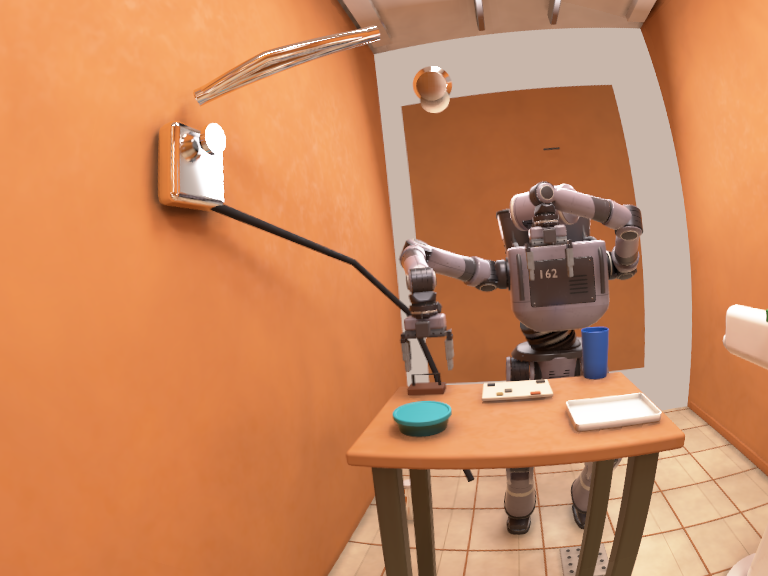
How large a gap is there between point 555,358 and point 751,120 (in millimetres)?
1499

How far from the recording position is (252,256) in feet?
3.348

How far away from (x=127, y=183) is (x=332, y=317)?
99.1 centimetres

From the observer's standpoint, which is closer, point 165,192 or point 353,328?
point 165,192

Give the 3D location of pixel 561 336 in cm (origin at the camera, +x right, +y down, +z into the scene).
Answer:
(64.4, 17.6, 130.5)

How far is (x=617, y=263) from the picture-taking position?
1133mm

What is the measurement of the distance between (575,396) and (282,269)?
89.0cm

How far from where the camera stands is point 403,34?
2239mm

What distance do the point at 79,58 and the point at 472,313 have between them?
3.356m

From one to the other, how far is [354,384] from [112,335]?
3.935 ft

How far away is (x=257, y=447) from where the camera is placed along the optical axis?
943 mm

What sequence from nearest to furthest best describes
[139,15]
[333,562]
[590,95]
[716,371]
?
[139,15] < [333,562] < [716,371] < [590,95]

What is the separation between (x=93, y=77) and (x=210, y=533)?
3.215ft

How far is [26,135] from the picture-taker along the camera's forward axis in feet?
1.277

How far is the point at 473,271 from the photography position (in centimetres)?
126.0

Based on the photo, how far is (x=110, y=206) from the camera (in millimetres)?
573

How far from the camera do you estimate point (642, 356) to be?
9.962ft

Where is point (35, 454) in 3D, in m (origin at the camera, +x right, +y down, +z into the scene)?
(-0.518, 0.248, 0.375)

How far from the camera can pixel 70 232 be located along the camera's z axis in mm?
489

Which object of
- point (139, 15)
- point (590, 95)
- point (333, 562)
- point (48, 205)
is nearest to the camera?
point (48, 205)

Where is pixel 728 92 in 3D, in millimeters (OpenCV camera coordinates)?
(1711, -971, 1214)

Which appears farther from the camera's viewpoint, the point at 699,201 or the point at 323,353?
the point at 699,201

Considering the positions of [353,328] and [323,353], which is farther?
[353,328]
